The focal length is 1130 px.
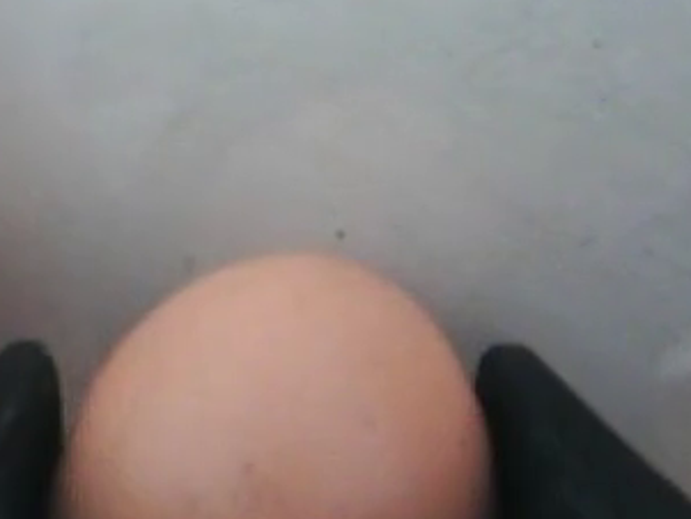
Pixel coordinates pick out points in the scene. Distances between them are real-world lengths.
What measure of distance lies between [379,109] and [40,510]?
51mm

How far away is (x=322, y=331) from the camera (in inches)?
4.03

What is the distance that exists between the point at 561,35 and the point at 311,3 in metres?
0.03

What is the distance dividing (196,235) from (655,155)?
0.164ft

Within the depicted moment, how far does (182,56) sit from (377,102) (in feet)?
0.07

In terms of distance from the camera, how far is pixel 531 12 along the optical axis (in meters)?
0.11

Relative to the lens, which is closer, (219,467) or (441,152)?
(219,467)

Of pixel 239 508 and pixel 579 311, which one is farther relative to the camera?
pixel 579 311

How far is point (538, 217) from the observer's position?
119mm

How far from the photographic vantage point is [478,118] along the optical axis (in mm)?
116

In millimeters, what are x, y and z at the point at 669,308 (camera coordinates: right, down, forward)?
(33, 5, 120)

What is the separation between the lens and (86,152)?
0.13 meters

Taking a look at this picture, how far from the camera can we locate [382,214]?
0.400 feet

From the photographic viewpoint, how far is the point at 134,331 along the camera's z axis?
109 mm

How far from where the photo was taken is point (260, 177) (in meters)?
0.12

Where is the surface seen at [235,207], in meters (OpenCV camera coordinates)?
(-0.012, -0.006, 0.125)

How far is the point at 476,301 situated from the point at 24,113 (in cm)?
5.4

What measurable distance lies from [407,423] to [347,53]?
38 millimetres

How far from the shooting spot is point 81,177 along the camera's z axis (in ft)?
0.42

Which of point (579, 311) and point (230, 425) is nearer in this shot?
point (230, 425)

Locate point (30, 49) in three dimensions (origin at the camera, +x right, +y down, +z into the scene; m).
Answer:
(-0.035, -0.023, 0.122)
